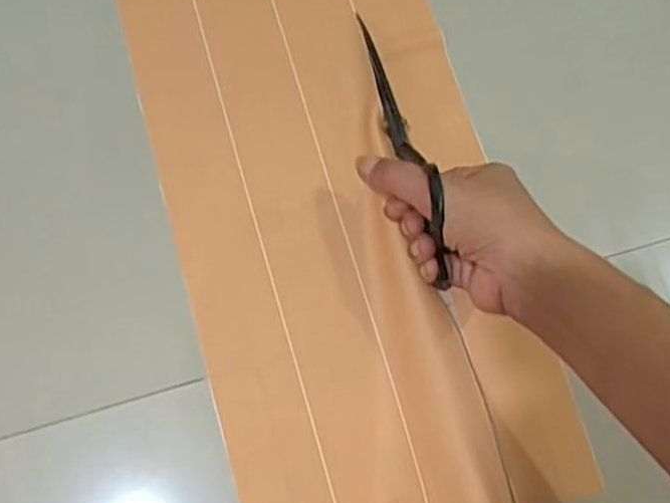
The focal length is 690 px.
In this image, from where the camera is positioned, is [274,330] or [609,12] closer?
[274,330]

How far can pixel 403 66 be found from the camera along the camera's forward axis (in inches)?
20.85

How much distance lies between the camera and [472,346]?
480 mm

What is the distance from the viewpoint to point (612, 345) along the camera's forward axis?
0.353 meters

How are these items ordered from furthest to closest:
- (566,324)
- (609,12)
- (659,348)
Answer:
(609,12)
(566,324)
(659,348)

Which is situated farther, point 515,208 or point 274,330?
point 274,330

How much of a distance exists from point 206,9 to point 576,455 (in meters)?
0.423

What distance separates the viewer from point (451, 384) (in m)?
0.450

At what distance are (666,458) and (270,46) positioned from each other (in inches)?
15.27

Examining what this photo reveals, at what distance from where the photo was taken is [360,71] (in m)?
0.523

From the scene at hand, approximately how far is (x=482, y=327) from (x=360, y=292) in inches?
3.47

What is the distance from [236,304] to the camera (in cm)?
48.3

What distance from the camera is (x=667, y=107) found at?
0.570 m

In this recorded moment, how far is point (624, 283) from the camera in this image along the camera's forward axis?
35.9 centimetres

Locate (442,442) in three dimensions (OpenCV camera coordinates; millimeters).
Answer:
(69, 122, 443)

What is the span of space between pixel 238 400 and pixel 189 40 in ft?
0.903

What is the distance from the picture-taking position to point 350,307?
48.4cm

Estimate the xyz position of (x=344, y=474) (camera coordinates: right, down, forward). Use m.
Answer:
(0.006, 0.147, 0.455)

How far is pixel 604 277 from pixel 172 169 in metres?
0.306

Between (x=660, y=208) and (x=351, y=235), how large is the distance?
26.7cm

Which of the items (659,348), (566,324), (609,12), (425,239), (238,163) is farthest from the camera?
(609,12)

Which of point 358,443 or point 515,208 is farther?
point 358,443

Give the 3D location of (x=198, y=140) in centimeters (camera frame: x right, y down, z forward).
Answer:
(-10.1, -8.3, 51.2)
